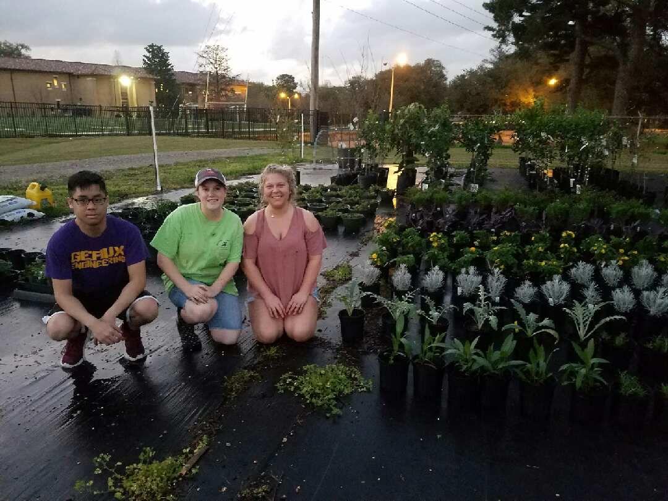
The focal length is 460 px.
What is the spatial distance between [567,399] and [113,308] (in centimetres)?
257

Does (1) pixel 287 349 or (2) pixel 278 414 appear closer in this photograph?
(2) pixel 278 414

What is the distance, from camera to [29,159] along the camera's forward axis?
1462cm

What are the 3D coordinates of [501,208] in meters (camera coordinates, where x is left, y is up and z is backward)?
(-2.19, 0.55, -6.08)

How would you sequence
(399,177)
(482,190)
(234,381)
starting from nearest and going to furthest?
(234,381), (482,190), (399,177)

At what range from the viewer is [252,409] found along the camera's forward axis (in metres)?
2.50

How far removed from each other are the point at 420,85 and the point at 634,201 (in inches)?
1265

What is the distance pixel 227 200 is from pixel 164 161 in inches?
354

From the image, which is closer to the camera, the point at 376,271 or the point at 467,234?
the point at 376,271

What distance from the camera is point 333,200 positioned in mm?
7723

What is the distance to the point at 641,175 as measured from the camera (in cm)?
1187

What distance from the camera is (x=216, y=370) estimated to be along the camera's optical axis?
2.89m

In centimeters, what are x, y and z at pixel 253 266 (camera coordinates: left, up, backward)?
(54, -11, -312)

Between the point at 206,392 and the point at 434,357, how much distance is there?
1.30 meters

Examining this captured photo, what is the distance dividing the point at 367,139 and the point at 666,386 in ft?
27.1

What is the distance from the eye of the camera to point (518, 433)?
2.28 metres

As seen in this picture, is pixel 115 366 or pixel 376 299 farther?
pixel 376 299

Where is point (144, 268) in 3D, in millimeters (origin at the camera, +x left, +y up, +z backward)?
(1129, -105, -2766)

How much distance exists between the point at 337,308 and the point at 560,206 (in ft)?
10.5

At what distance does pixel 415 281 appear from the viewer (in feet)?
13.0

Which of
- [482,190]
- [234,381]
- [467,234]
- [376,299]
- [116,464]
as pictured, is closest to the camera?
[116,464]

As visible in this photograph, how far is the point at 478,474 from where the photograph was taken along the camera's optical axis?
80.3 inches

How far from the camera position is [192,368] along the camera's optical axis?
292 cm
